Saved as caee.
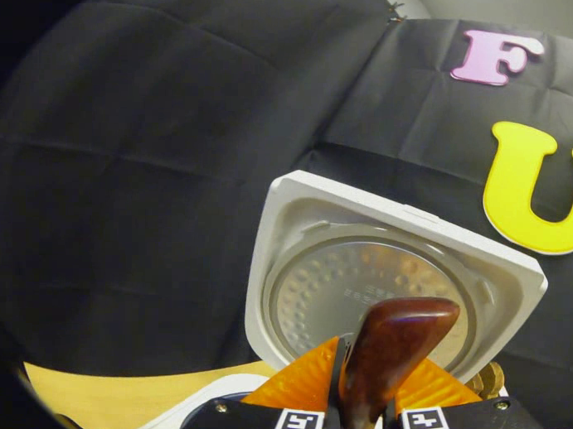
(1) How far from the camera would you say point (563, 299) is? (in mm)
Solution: 306 millimeters
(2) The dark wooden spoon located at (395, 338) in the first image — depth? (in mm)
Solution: 63 millimeters
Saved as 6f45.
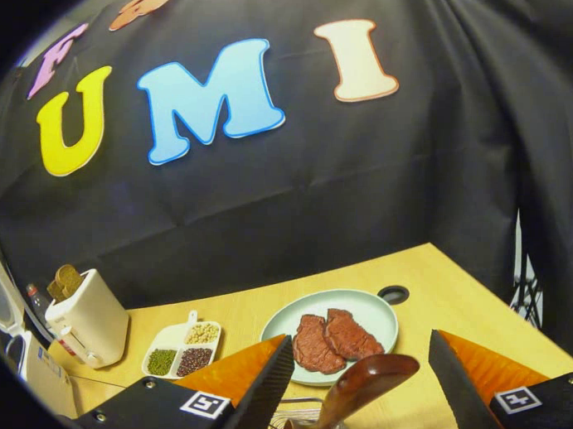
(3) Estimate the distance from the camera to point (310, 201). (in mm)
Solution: 626 millimeters
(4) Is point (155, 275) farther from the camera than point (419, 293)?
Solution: yep
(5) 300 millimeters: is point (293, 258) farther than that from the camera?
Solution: yep
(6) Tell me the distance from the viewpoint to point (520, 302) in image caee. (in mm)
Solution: 121 millimeters
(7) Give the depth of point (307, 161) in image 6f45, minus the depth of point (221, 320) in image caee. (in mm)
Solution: -236 millimeters
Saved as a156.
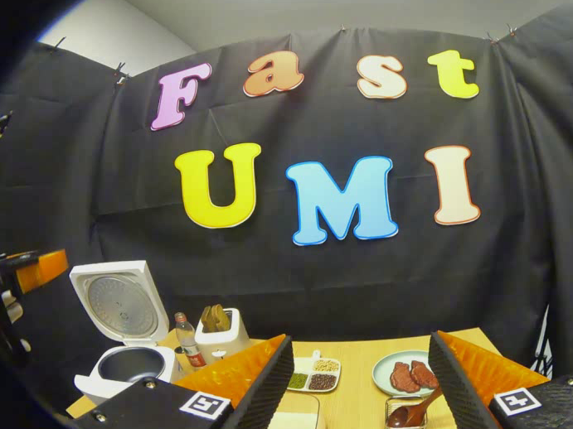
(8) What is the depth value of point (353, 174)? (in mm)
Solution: 853 millimeters
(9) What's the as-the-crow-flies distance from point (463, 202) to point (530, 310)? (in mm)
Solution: 543 millimeters
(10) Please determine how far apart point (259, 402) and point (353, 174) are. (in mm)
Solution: 839 millimeters
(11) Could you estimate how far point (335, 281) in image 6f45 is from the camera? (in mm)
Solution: 495 millimeters
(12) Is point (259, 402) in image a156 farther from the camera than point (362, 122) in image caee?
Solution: nope
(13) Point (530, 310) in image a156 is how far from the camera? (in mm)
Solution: 600 millimeters
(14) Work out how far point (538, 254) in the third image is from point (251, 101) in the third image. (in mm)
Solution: 1222 millimeters
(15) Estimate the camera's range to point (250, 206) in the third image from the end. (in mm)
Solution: 880 millimeters
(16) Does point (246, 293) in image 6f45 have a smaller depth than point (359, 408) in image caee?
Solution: nope
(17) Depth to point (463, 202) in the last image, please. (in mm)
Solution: 754 millimeters
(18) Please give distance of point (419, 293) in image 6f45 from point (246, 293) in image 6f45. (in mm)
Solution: 348 millimeters
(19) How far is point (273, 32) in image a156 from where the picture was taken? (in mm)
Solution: 945 millimeters
